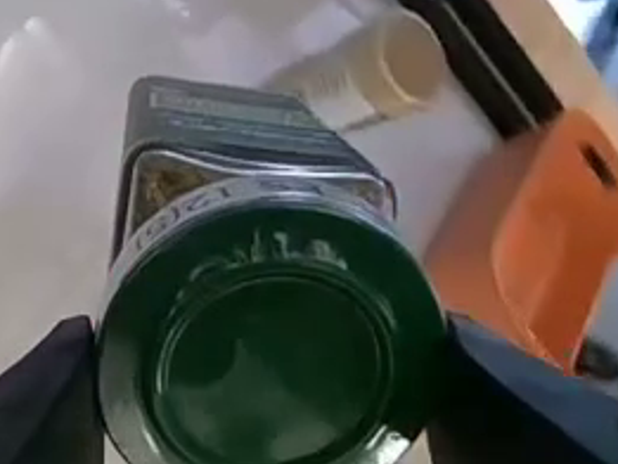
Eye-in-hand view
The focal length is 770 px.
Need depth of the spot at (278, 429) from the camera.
The camera is 98 mm from the spot at (278, 429).

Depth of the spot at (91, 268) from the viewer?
Somewhere near 431 mm.

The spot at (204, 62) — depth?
Around 508 mm.

